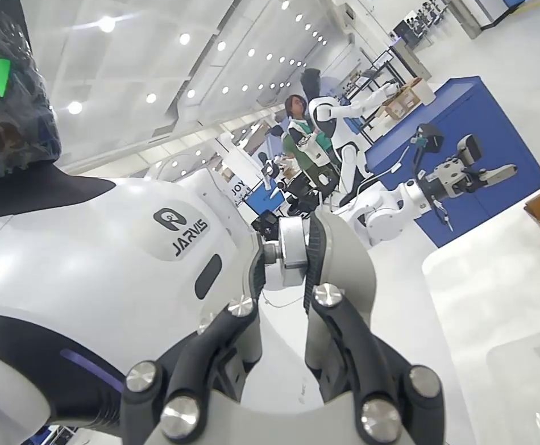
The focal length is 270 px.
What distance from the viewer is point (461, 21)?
186.02 inches

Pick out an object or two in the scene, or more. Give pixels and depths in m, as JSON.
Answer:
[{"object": "blue bench", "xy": [473, 106], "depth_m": 1.262}]

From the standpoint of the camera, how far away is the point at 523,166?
1.304 m

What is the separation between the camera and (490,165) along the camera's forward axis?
134.4 centimetres

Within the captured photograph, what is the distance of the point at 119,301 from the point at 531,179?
1860 millimetres

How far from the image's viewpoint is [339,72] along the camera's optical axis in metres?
5.974

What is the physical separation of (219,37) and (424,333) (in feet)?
18.164

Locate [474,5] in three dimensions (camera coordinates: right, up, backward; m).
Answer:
(3.580, 3.810, -4.518)

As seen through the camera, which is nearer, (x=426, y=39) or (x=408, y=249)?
(x=408, y=249)

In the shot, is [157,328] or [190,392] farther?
[157,328]

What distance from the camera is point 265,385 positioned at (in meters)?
0.351

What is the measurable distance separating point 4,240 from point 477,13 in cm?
692.3

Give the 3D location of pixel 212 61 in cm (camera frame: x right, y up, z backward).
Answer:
(-104.3, 305.4, -518.7)

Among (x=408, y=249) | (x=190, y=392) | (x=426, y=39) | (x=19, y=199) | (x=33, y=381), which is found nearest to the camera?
(x=190, y=392)

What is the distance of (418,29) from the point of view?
5.245 metres

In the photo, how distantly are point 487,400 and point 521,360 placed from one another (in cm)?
9.4

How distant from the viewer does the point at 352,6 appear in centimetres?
572.0

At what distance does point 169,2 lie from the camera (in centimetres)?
375.1
